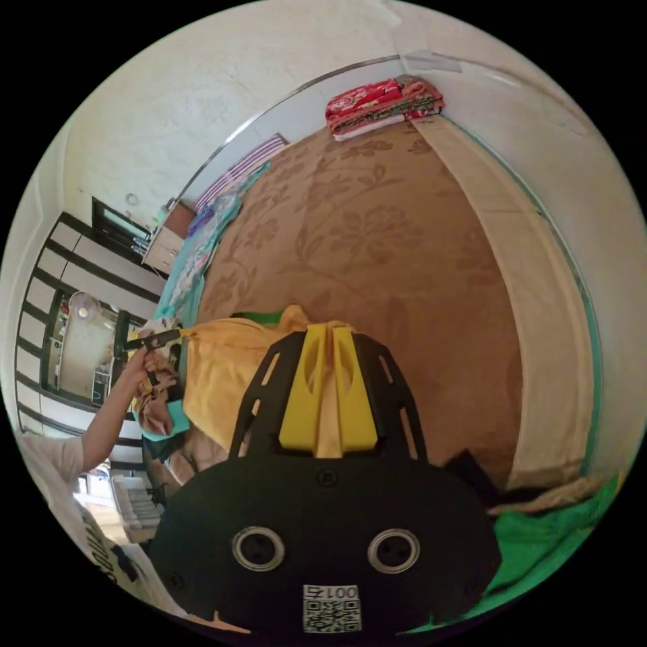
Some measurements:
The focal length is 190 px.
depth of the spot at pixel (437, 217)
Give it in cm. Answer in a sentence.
The spot at pixel (437, 217) is at a depth of 31.4 cm.

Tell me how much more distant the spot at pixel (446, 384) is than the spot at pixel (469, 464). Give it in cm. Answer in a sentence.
The camera's distance to the spot at pixel (446, 384) is greater than its distance to the spot at pixel (469, 464) by 7.1 cm.

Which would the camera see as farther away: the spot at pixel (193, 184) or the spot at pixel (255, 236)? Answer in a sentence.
Of the spot at pixel (193, 184) and the spot at pixel (255, 236), the camera is farther from the spot at pixel (193, 184).

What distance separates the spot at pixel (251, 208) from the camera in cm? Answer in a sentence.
Measured from the camera, the spot at pixel (251, 208) is 86.7 cm away.

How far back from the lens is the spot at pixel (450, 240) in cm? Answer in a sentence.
From the lens, the spot at pixel (450, 240) is about 28.8 cm away.

